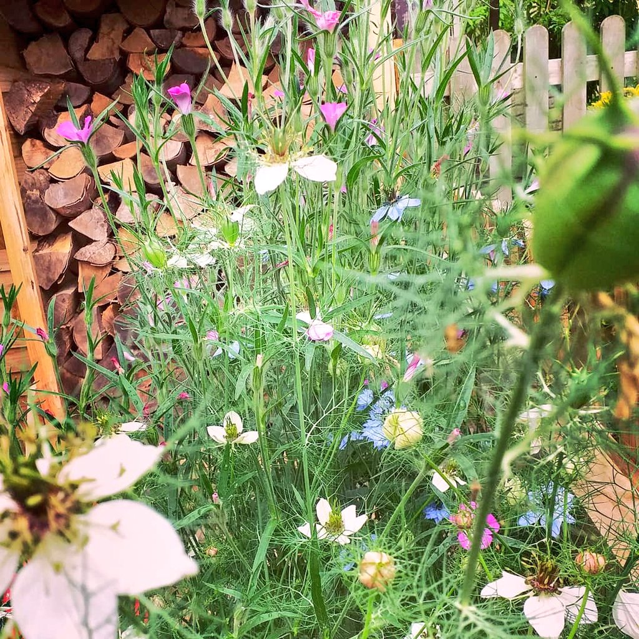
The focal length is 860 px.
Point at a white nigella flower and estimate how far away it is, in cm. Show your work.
Pixel: (299, 165)
Endpoints: (255, 176), (337, 165)
Span in the image = sqrt((337 - 255)^2 + (176 - 165)^2) = 83 px
Physical span: about 4.0 cm
Depth = focal length * physical span / span in the image = 860 * 4.0 / 83 = 41.4 cm
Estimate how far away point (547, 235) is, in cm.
25.0
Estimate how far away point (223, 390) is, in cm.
51.8
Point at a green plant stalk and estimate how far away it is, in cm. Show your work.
Pixel: (505, 440)
Endpoints: (461, 604), (556, 287)
Span in the image = sqrt((556 - 461)^2 + (604 - 287)^2) = 331 px
Physical span: about 10.1 cm
Depth = focal length * physical span / span in the image = 860 * 10.1 / 331 = 26.2 cm
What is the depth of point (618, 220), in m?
0.247
